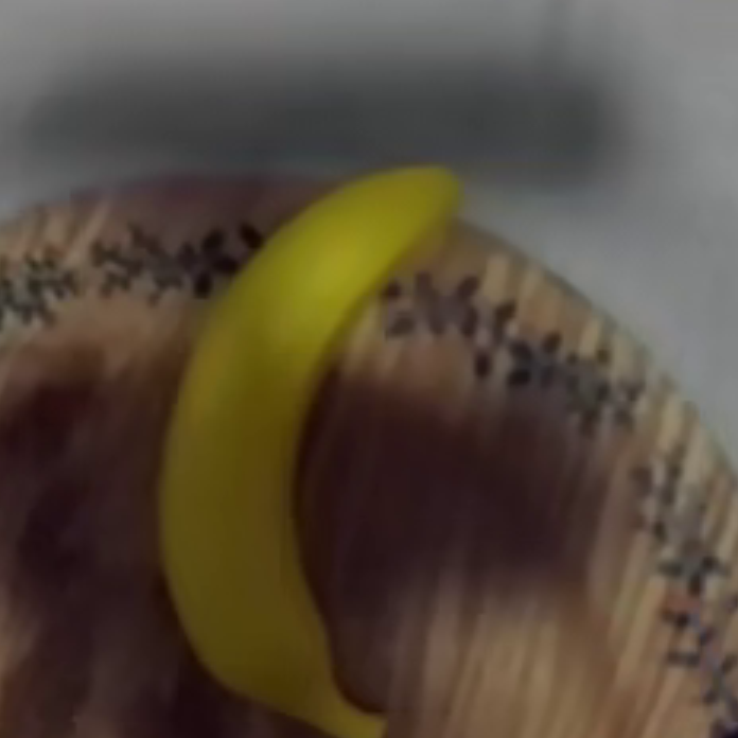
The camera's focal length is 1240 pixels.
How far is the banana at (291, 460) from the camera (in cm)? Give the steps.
True span ≈ 12.5 cm
Edges: (257, 702), (329, 195)
Apparent span = √((329 − 257)² + (702 − 195)²) = 512 px
Distance = focal length × true span ÷ apparent span = 1240 × 12.5 ÷ 512 = 30.3 cm
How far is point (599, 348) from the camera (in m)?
0.308
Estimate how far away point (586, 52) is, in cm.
31.6
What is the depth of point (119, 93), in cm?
32.2
